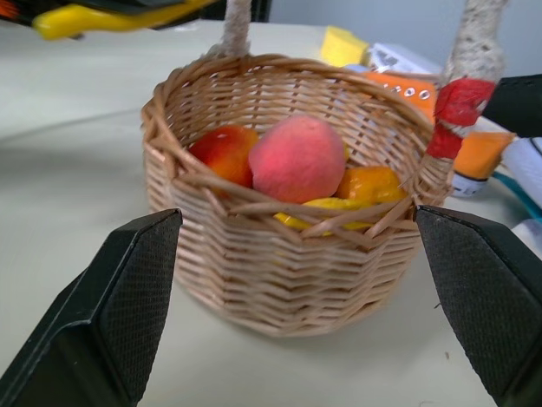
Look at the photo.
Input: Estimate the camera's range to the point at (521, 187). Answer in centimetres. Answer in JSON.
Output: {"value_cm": 30.9}
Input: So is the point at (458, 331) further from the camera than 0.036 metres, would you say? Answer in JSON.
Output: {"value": true}
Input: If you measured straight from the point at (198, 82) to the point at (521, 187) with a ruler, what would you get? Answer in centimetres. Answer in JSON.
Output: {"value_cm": 29.6}
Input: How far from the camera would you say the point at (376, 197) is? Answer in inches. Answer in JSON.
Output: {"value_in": 10.3}
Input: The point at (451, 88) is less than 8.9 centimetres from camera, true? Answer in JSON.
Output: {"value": false}
